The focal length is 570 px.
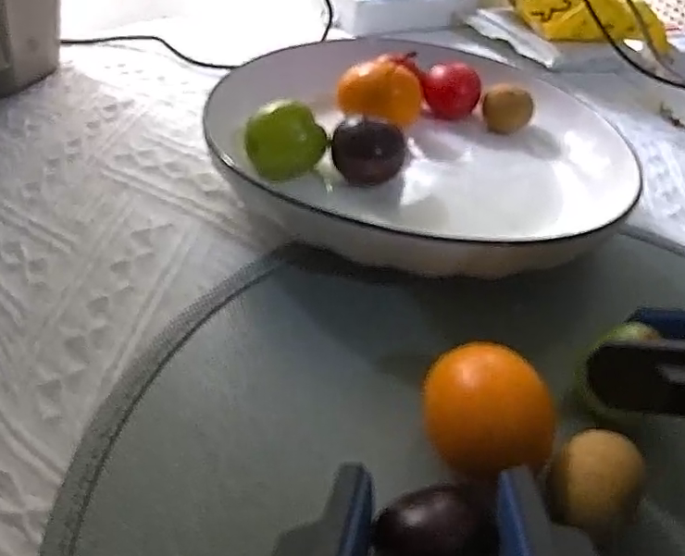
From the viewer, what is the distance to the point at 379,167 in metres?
0.20

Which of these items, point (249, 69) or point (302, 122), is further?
point (249, 69)

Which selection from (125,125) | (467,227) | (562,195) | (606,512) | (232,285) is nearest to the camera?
(606,512)

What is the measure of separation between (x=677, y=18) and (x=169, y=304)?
0.47m

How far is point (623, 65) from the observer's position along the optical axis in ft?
1.22

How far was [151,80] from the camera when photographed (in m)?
0.29

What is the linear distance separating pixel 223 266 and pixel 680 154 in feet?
0.91

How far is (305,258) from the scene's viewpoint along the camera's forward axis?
0.19 m

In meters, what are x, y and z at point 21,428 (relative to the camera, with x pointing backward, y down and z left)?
(-0.137, 0.038, 0.091)

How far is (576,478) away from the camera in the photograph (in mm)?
120

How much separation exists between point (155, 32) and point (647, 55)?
1.200 ft

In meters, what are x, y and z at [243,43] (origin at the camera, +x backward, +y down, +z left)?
(-0.334, -0.148, 0.065)

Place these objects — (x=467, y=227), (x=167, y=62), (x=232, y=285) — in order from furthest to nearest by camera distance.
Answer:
(x=167, y=62)
(x=467, y=227)
(x=232, y=285)

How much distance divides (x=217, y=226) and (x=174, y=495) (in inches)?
4.12

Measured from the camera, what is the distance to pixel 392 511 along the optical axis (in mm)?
112

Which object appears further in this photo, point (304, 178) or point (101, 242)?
point (304, 178)

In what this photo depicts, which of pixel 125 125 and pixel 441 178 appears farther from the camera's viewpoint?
pixel 125 125

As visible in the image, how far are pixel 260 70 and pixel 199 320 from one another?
132 millimetres

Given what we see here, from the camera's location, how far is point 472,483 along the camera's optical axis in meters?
0.12

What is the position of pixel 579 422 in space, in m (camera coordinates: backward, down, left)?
(-0.151, 0.042, -0.069)

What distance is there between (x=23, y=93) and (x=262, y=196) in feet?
0.69

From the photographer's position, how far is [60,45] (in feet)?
0.98

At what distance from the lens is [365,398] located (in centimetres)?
15.3
